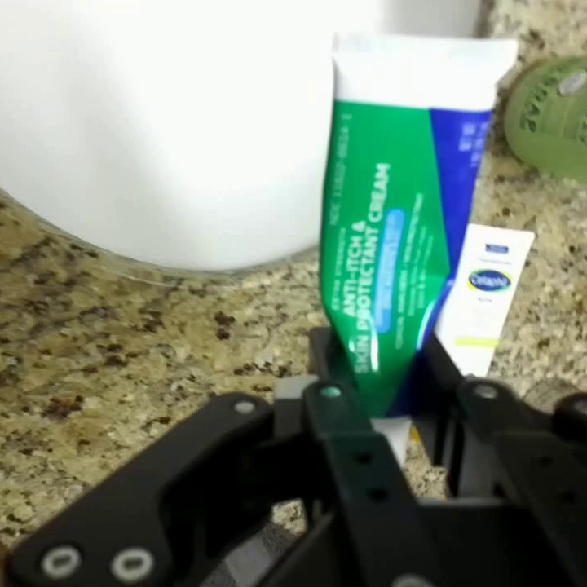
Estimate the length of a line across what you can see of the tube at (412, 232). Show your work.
Physical size ≈ 8.9 cm
Edge pixels: (399, 415), (426, 37)
Size in the image = √((426 - 399)² + (415 - 37)²) = 379 px
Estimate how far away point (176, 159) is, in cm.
34.7
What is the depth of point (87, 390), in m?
0.386
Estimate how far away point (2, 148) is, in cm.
32.2
